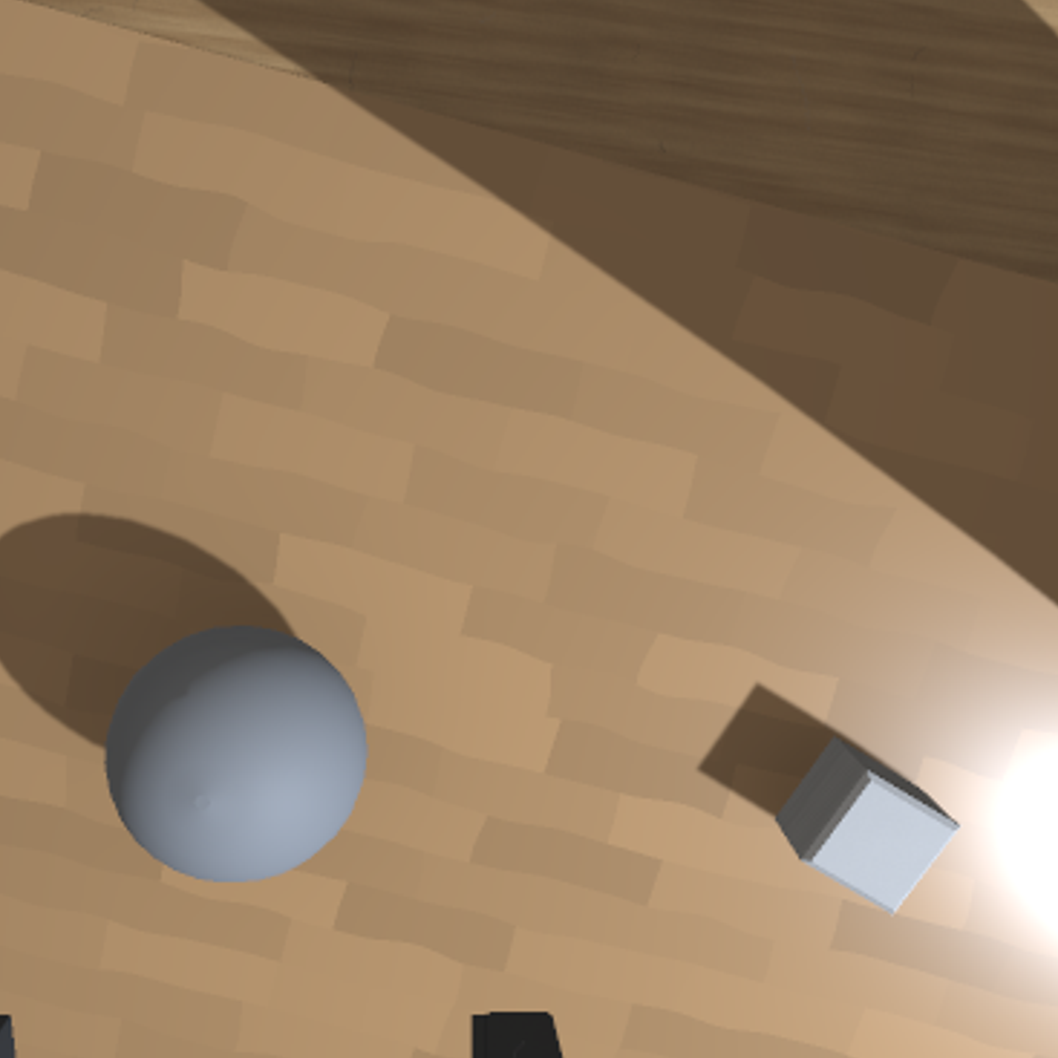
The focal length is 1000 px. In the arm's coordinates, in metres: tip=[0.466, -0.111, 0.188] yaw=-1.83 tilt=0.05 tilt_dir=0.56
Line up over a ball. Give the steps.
Ball: at (234, 753)
Where the gripper would land: (385, 696)
Offset right in the picture ≈ -0.023 m
Offset up in the picture ≈ 0.005 m (measured parallel to the ground, though from here the point appears below the landing spot)
Picture right, in the arm's axes = (cos(yaw), sin(yaw)) = (cos(-1.83), sin(-1.83)) = (-0.256, -0.967)
Picture up, in the arm's axes = (-sin(yaw), cos(yaw)) = (0.967, -0.256)
Move = offset right × picture right + offset up × picture up = -0.023 × (-0.256, -0.967) + 0.005 × (0.967, -0.256) = (0.011, 0.021) m
Target = tip + move = (0.466, -0.111) + (0.011, 0.021) = (0.477, -0.090) m
Length of the move = √(0.011² + 0.021²) = 0.024 m
Lined up before moving (within 0.02 m)? 0.024 ≥ 0.02, so no
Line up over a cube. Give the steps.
Cube: at (866, 825)
Where the gripper would land: (385, 696)
Offset right in the picture ≈ 0.112 m
Offset up in the picture ≈ -0.020 m
Picture right, in the arm's axes = (cos(yaw), sin(yaw)) = (cos(-1.83), sin(-1.83)) = (-0.256, -0.967)
Picture up, in the arm's axes = (-sin(yaw), cos(yaw)) = (0.967, -0.256)
Move = offset right × picture right + offset up × picture up = 0.112 × (-0.256, -0.967) + (-0.020) × (0.967, -0.256) = (-0.048, -0.103) m
Target = tip + move = (0.466, -0.111) + (-0.048, -0.103) = (0.418, -0.214) m
Length of the move = √((-0.048)² + (-0.103)²) = 0.114 m
Lined up before moving (within 0.02 m)? 0.114 ≥ 0.02, so no
